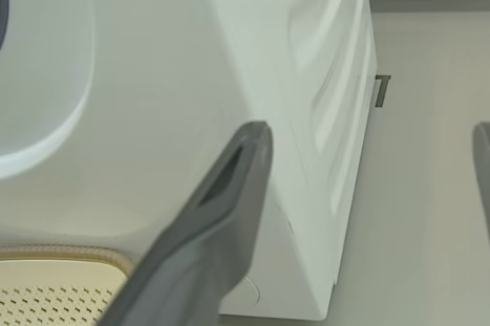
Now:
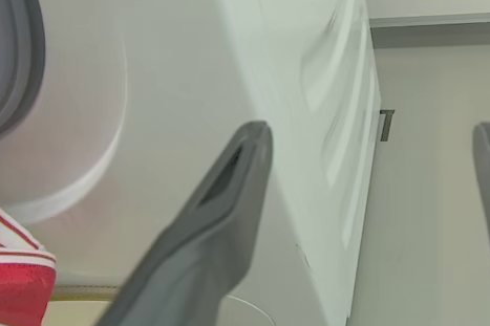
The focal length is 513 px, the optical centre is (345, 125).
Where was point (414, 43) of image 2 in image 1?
[415, 7]
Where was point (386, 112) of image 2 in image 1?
[382, 78]
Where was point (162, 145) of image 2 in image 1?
[134, 99]
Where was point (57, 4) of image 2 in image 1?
out of view
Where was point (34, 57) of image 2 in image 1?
out of view
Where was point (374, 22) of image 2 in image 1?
out of view
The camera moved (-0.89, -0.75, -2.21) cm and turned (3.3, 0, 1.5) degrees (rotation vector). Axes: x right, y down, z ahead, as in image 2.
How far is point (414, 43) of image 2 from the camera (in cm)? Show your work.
In image 1: (415, 7)
Lens distortion: small
Corrected for the turn = (415, 7) rotated by (-3.3, 0, -1.5) degrees = (411, 36)
Disparity in y = 36 - 43 = -7 px, too small to triangulate
Estimated depth ≈ 103.3 cm
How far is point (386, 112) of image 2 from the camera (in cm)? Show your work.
In image 1: (382, 78)
Lens distortion: small
Corrected for the turn = (382, 78) rotated by (-3.3, 0, -1.5) degrees = (381, 107)
Disparity in x = 381 - 386 = -5 px, too small to triangulate
Estimated depth ≈ 85.9 cm
